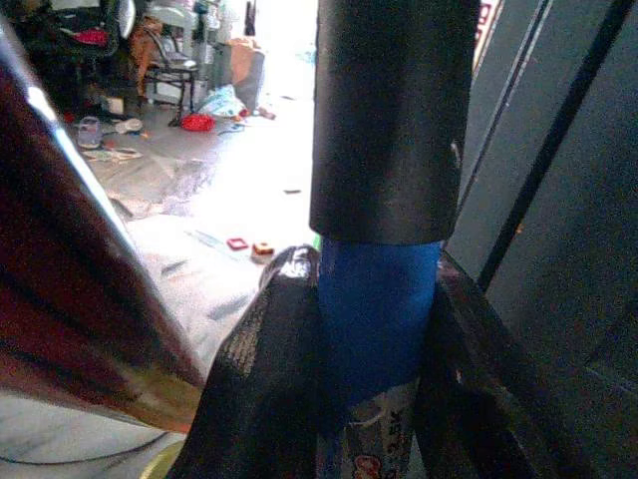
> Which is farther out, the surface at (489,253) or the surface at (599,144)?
The surface at (489,253).
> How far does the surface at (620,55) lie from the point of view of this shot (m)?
0.374m.
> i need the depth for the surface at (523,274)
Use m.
0.468m.
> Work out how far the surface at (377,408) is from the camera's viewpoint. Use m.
0.071m.
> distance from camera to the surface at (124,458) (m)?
0.872m.
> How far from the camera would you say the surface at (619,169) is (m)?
0.390m.
